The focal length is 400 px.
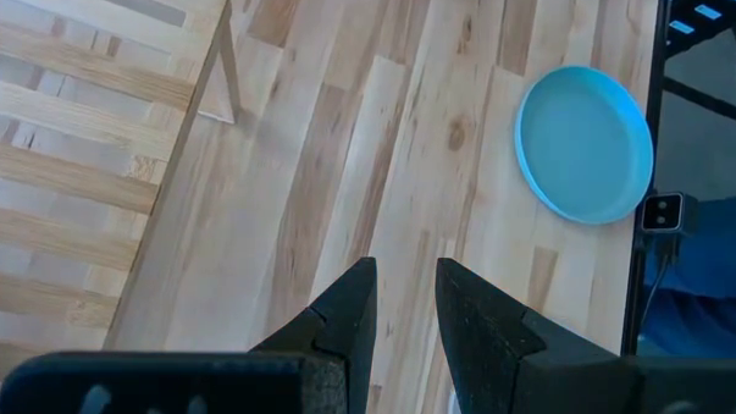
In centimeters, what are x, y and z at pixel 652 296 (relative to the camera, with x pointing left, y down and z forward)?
(-34.0, 10.7, 46.1)

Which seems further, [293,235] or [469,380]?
[293,235]

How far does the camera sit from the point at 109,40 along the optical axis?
0.636 ft

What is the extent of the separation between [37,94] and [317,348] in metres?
0.20

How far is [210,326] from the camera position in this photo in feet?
1.13

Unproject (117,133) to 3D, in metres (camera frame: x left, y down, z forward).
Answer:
(0.120, -0.035, 0.190)

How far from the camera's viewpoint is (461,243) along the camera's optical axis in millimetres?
413

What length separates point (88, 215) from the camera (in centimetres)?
18.2

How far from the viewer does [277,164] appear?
37.6cm

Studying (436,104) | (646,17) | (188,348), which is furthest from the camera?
(646,17)

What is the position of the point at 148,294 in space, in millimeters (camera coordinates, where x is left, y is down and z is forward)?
(185, 74, 334)

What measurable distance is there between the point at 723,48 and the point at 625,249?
215.9 centimetres

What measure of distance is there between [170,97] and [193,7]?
0.165ft

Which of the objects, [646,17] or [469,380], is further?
[646,17]

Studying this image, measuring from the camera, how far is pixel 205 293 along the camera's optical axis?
346mm

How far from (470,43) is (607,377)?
1.524ft

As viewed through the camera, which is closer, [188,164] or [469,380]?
[469,380]

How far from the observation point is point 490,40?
0.46 meters

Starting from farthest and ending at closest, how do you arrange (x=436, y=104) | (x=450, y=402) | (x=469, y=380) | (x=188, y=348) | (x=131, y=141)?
1. (x=436, y=104)
2. (x=450, y=402)
3. (x=188, y=348)
4. (x=131, y=141)
5. (x=469, y=380)

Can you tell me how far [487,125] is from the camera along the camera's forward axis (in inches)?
17.31

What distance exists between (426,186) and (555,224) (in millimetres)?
163

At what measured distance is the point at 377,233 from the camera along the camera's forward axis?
39.2 cm

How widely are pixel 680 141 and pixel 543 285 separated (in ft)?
5.90
